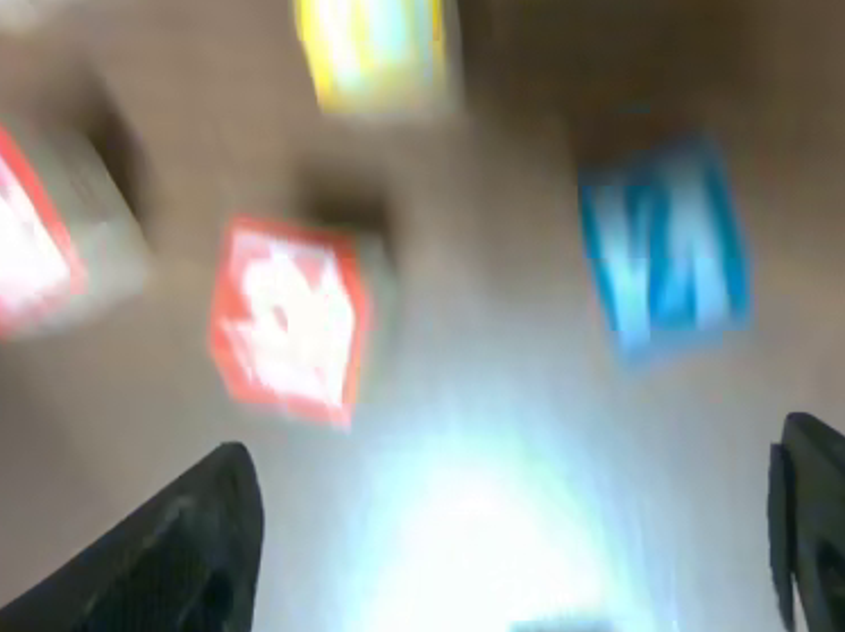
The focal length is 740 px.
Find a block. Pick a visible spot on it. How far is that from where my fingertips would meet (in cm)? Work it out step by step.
Where the fingertips would meet: pixel (496, 498), depth ≈ 9.5 cm
Block: pixel (658, 216), depth ≈ 14.9 cm
Ahead = object depth − fingertip depth = 14.9 − 9.5 = 5.4 cm
Right of the fingertips ≈ 3.2 cm
Down from the fingertips ≈ -3.7 cm
Total distance = √(ahead² + right² + down²) = √(5.4² + 3.2² + (-3.7)²) = 7.3 cm
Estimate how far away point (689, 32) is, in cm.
17.7
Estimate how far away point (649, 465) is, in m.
0.181
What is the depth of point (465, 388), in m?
0.185
